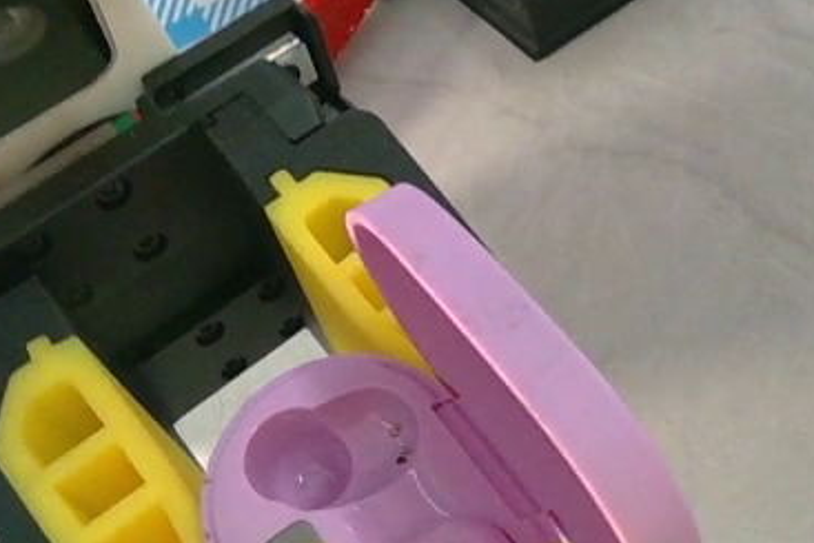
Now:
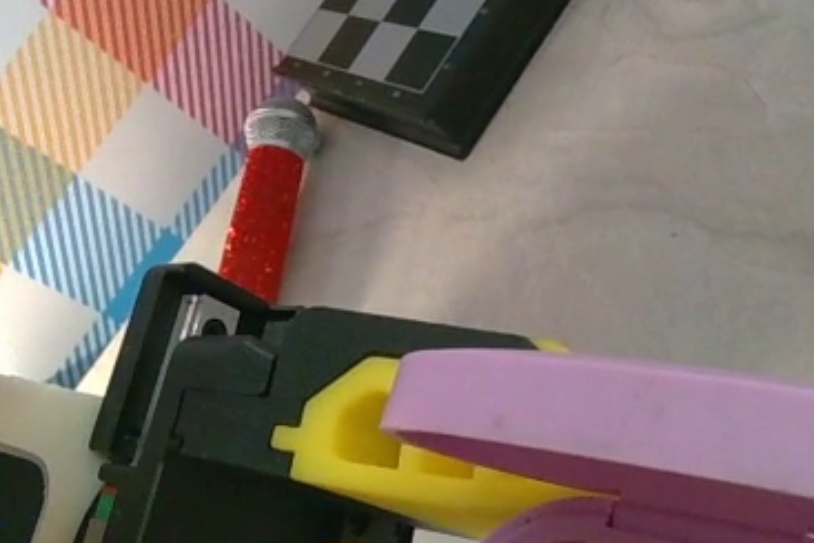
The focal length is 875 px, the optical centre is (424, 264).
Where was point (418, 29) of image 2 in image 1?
out of view
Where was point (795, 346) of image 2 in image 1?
[794, 348]
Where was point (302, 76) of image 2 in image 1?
out of view
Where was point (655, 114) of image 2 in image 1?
[741, 94]
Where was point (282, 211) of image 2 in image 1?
[338, 35]
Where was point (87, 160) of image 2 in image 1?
out of view
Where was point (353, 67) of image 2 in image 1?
out of view
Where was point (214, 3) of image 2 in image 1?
out of view
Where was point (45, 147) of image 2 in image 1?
out of view
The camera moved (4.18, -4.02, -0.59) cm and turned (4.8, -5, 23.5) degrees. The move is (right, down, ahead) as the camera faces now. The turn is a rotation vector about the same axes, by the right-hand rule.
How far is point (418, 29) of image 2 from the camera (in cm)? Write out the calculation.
In image 1: out of view, so can't triangulate
Estimated depth ≈ 54.1 cm
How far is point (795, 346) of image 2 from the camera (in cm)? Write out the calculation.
In image 1: (794, 348)
Lens distortion: small
Without the rotation = (794, 348) rotated by (-4.8, 5, -23.5) degrees = (906, 247)
Disparity in x = 906 - 795 = 111 px
Pixels from centre = 906 - 424 = 482 px
Depth = (focal length × move right - pixels from centre × move ahead) / disparity = (875 × 4.18 - 482 × (-0.59)) / 111 = (3657.5 - (-284.38)) / 111 = 3941.88 / 111 = 35.5 cm
